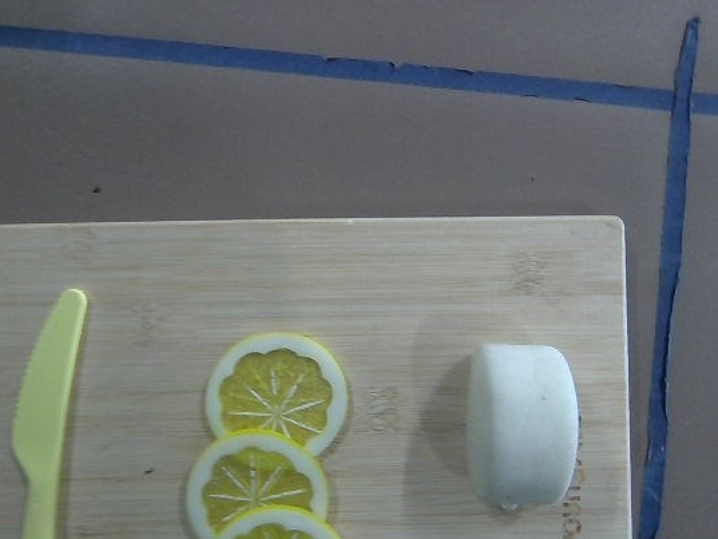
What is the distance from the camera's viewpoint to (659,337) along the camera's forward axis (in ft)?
0.923

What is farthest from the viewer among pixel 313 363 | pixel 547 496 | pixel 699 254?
pixel 699 254

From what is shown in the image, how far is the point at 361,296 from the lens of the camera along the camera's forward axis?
10.50 inches

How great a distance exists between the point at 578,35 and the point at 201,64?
0.174m

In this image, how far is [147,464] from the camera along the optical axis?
0.261 metres

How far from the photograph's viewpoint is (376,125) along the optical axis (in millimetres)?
286

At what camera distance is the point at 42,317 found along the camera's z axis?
10.44 inches

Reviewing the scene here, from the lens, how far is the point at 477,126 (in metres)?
0.287

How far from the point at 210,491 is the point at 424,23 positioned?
228 mm

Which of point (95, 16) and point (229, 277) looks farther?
point (95, 16)

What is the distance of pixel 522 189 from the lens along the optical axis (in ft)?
0.935

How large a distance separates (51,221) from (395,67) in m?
0.171

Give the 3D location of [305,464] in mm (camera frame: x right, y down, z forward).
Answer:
(-22, 81, 257)

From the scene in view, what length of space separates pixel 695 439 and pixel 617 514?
0.175 feet

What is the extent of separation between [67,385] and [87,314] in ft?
0.102

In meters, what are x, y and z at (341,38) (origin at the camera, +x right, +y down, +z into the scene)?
(-0.008, -0.107, 0.289)

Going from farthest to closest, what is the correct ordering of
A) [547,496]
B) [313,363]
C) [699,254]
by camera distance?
[699,254] > [313,363] > [547,496]

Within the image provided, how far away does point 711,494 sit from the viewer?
0.277m

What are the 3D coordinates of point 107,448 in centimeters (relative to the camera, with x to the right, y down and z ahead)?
(-10.6, 7.6, 26.1)

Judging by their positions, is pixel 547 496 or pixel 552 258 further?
pixel 552 258

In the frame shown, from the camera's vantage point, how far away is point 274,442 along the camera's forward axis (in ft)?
0.843

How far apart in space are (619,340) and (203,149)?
0.202 meters

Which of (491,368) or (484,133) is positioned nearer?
(491,368)
